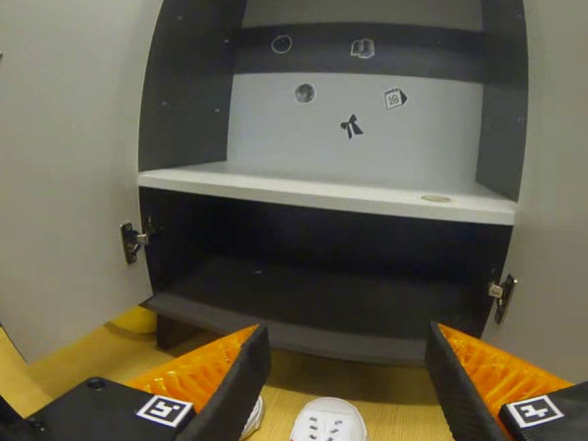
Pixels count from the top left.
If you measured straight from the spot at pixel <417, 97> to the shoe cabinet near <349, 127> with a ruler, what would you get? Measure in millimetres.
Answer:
Approx. 138 mm
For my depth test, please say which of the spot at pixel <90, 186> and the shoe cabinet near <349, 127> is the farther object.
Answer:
The shoe cabinet near <349, 127>
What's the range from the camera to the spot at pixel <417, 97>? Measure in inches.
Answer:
Approx. 19.3 in
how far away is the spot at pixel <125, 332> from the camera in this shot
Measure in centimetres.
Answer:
Approx. 50.1 cm
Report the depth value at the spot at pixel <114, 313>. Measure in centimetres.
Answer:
Approx. 36.0 cm
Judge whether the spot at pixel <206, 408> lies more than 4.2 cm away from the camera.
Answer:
Yes
